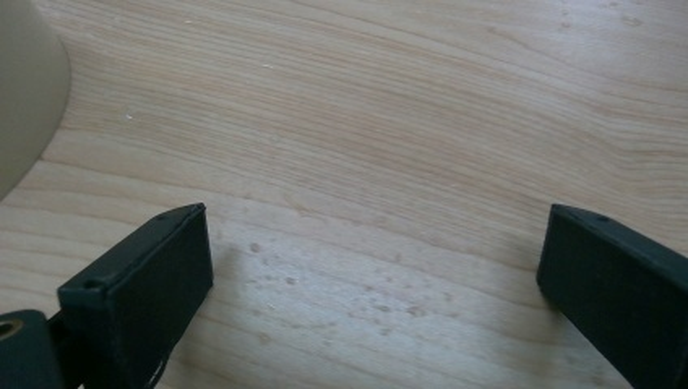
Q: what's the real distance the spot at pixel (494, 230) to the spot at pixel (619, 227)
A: ~3.5 cm
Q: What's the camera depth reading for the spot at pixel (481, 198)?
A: ~10.9 cm
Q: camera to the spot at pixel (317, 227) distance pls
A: ~10.5 cm
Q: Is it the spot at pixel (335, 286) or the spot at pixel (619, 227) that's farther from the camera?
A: the spot at pixel (335, 286)
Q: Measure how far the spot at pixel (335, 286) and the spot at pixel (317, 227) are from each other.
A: ~1.8 cm
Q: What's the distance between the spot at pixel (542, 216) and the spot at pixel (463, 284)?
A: ~3.4 cm
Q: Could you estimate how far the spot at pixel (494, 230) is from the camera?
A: ~10.5 cm
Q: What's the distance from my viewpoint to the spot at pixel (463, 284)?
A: ~9.7 cm
